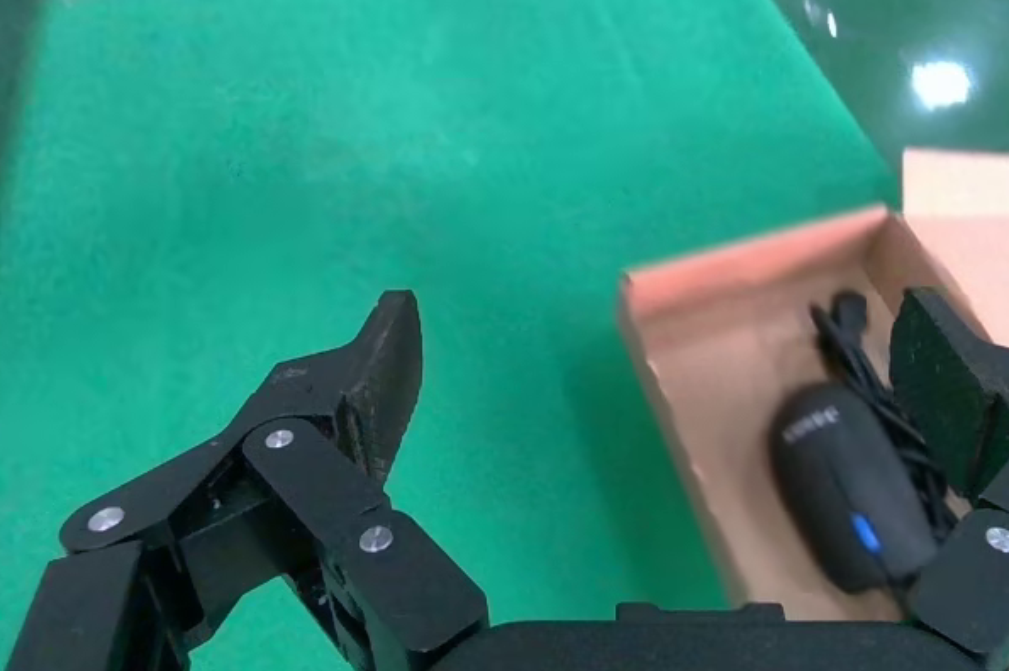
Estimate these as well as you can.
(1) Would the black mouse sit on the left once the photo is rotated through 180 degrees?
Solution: Yes
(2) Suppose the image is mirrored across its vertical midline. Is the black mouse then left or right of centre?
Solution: Left
